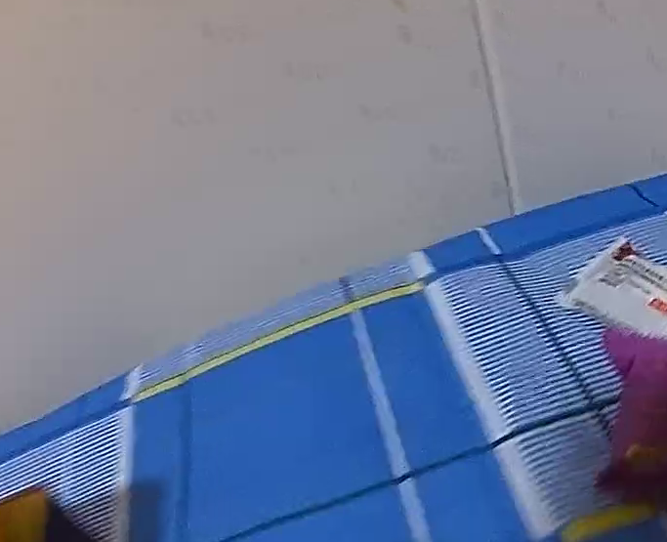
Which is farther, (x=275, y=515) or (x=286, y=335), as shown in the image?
(x=286, y=335)

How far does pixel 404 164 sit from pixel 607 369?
17.7 centimetres

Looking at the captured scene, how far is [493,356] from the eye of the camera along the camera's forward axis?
0.796ft

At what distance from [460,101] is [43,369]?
307 millimetres

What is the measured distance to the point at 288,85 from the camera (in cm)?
31.4

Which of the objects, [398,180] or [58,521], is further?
[398,180]

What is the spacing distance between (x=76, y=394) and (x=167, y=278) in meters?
0.11

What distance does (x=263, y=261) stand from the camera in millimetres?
363

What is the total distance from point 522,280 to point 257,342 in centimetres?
13.7

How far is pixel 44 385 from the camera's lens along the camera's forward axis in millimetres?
374

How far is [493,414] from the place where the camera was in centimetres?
21.8

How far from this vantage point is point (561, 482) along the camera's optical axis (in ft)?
0.60

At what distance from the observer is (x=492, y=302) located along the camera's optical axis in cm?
27.0

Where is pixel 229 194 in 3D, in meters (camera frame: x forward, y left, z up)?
(0.339, 0.060, 0.045)

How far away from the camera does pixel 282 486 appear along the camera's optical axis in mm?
227

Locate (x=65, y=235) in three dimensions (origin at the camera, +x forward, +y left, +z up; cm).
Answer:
(33.2, 15.8, 3.0)

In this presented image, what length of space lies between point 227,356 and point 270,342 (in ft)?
0.08

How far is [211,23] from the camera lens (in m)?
0.29

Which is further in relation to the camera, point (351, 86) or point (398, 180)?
point (398, 180)

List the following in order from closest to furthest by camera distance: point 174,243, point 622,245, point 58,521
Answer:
point 58,521, point 622,245, point 174,243

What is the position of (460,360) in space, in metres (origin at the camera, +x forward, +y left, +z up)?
(0.247, -0.053, -0.038)

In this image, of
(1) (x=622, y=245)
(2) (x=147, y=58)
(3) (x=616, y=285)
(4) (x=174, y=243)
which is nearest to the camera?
(3) (x=616, y=285)

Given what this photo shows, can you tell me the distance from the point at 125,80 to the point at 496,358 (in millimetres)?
235
